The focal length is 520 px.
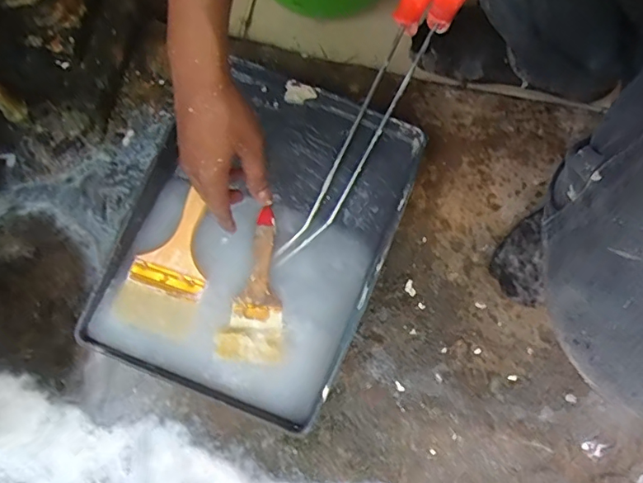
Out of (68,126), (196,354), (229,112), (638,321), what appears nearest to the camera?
(638,321)

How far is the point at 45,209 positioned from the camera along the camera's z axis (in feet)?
2.198

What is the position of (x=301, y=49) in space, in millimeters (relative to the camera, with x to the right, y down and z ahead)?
(-27, -258, 694)

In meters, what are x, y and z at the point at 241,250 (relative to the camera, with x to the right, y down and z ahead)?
(-0.092, 0.011, 0.600)

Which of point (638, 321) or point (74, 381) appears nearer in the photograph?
point (638, 321)

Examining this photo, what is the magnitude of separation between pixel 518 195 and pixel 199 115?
15.50 inches

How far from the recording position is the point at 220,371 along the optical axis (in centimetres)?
55.9

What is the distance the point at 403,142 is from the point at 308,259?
17.4cm

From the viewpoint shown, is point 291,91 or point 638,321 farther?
point 291,91

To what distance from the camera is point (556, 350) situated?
61.0cm

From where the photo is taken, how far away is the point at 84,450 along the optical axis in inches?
24.77

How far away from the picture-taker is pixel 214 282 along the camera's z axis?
0.587m

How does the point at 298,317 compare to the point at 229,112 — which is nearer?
the point at 229,112

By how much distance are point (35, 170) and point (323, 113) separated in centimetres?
37.6

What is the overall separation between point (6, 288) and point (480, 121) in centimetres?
63.4

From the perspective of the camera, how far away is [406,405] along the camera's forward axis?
609mm

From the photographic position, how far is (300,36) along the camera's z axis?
69.3 centimetres

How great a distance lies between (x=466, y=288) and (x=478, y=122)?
0.208 metres

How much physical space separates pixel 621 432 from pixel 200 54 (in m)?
0.612

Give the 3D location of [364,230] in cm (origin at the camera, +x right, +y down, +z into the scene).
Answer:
(5.0, -1.2, 59.4)

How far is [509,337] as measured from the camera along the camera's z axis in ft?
2.019

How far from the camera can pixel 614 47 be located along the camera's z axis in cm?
56.6

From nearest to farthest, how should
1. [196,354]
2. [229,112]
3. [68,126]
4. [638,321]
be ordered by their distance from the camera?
[638,321] < [229,112] < [196,354] < [68,126]
